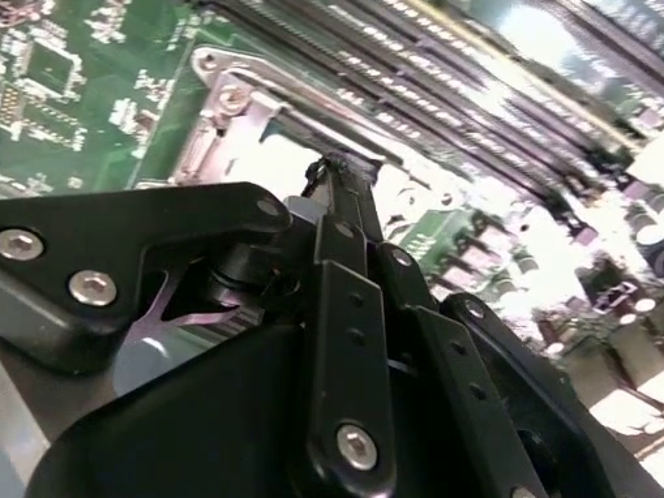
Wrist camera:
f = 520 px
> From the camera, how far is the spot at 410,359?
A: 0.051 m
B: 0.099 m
B
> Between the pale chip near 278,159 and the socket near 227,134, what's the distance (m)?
0.019 m
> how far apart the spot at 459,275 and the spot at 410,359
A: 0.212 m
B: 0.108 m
B
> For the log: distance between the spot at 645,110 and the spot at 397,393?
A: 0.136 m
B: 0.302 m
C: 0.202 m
A
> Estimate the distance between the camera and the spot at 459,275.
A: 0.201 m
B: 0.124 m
A
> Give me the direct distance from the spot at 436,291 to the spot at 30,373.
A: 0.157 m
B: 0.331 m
A
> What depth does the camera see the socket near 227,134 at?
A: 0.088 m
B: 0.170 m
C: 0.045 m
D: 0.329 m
B
